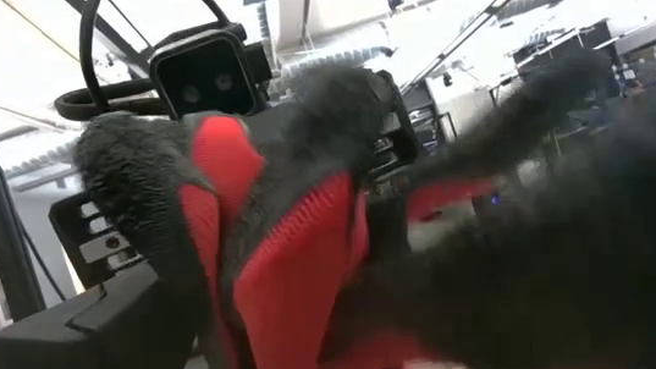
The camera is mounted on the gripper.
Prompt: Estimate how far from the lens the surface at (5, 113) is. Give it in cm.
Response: Looks like 391.2 cm.

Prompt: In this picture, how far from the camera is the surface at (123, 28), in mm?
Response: The camera is 3204 mm from the surface at (123, 28).

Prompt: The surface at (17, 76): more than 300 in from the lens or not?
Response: Nope

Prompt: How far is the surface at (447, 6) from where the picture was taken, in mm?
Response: 4805 mm or so.

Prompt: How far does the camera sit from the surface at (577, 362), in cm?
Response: Maybe 7.4 cm.

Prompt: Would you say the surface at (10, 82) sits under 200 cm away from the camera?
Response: Nope

